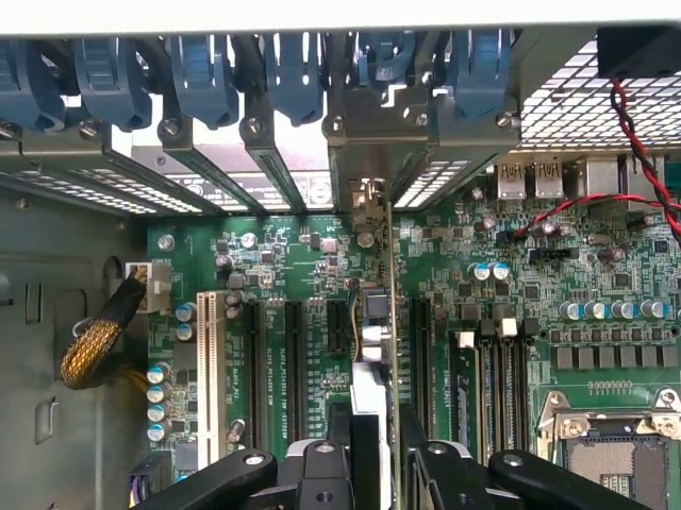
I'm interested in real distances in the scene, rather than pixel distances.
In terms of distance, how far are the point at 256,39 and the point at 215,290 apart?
0.14 m

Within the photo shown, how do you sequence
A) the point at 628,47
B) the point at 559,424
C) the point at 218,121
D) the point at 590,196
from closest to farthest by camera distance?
the point at 628,47, the point at 218,121, the point at 590,196, the point at 559,424

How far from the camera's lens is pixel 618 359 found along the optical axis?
204mm

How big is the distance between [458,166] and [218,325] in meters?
0.13

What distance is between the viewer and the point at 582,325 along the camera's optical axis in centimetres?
20.9

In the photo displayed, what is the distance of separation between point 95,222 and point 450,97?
15.6 cm

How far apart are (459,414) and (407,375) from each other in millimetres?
32

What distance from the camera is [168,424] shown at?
20.5 centimetres

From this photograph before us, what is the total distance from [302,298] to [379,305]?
6.4cm

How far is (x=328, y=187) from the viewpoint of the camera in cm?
21.1

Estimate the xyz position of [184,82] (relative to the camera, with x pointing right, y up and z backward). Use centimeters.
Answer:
(-3.3, 3.8, -8.8)

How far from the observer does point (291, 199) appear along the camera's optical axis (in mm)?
177

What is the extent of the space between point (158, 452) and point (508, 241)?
204 mm

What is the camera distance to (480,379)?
20.7 cm

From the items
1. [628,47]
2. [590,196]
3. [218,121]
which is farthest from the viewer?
[590,196]

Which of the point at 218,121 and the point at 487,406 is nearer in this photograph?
the point at 218,121

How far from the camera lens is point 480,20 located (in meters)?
0.06

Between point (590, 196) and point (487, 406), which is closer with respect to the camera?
point (590, 196)

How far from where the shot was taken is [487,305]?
21.0 cm

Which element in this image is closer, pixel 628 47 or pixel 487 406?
pixel 628 47

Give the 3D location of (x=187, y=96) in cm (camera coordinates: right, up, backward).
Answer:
(-3.3, 3.5, -9.0)

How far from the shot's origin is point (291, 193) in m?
0.17

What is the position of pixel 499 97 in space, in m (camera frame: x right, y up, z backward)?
(0.035, 0.036, -0.092)
